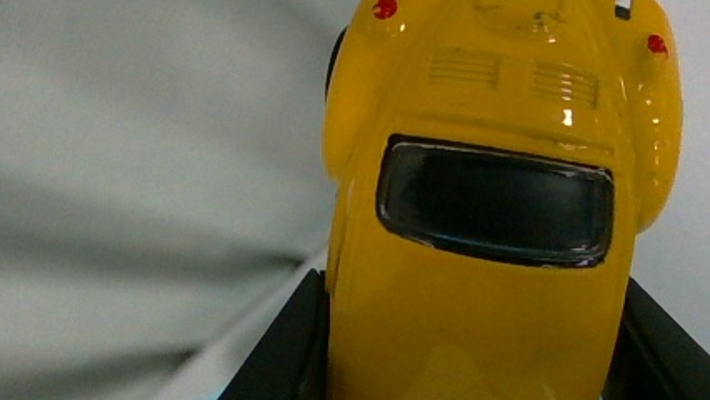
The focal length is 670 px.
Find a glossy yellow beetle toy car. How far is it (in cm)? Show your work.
Pixel: (504, 104)
Edges: (332, 229), (642, 229)
Apparent size = 642 - 332 = 310 px
Real size ≈ 3.8 cm
Depth = focal length * real size / apparent size = 670 * 3.8 / 310 = 8.2 cm
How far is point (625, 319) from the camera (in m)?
0.082
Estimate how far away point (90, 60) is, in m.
0.240
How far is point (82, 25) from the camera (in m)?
0.229
